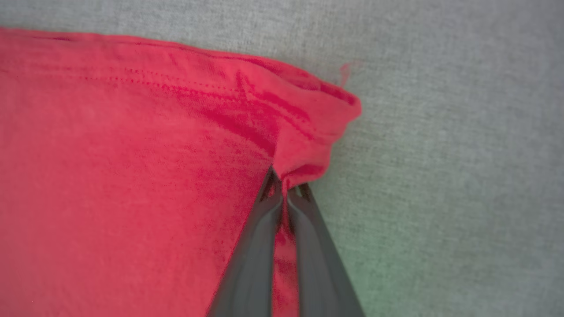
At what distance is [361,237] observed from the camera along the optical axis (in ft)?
0.346

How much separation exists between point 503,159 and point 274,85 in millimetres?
118

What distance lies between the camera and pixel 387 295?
0.105 metres

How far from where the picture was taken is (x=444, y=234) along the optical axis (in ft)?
0.333

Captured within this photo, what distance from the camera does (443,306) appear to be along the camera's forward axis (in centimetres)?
10.5

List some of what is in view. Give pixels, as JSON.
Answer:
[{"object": "garment", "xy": [304, 136]}]

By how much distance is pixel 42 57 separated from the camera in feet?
0.355

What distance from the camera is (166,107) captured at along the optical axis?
108mm

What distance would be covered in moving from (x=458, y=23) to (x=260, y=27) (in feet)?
0.335

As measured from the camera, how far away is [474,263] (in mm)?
103

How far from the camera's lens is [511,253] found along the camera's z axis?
10.2 centimetres

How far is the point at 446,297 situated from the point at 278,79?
13.8cm

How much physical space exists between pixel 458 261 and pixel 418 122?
72 mm

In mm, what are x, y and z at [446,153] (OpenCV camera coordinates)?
(82, -1, 104)

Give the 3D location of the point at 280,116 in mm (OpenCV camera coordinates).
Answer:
(0, -19, 103)
